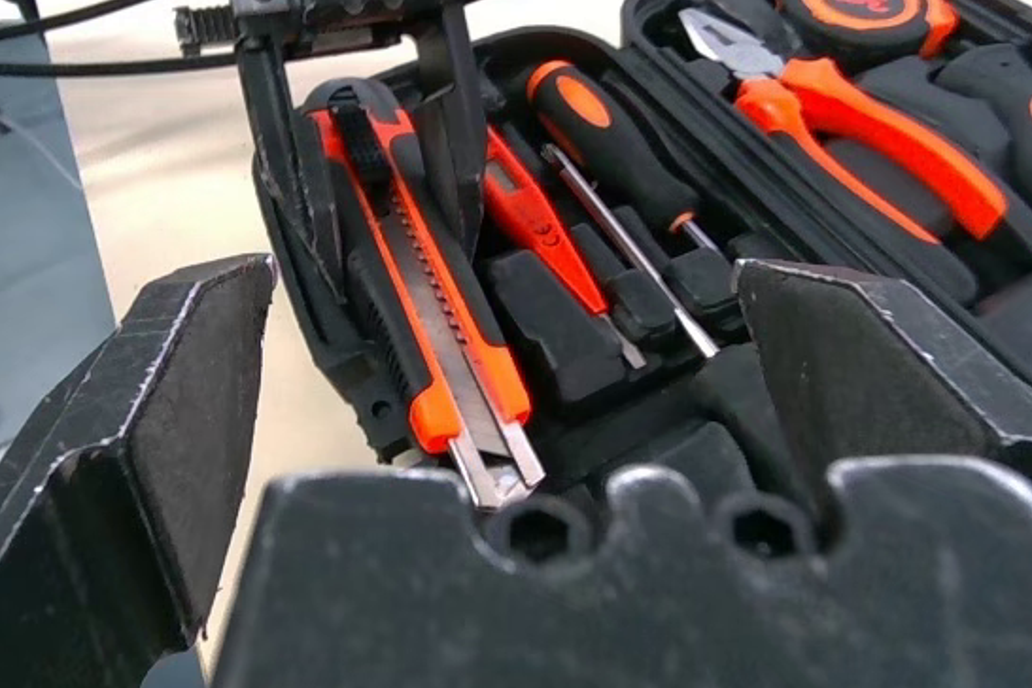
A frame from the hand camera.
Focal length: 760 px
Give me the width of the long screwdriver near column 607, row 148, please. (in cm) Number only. 2.1
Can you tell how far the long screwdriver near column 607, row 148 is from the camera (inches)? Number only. 10.0
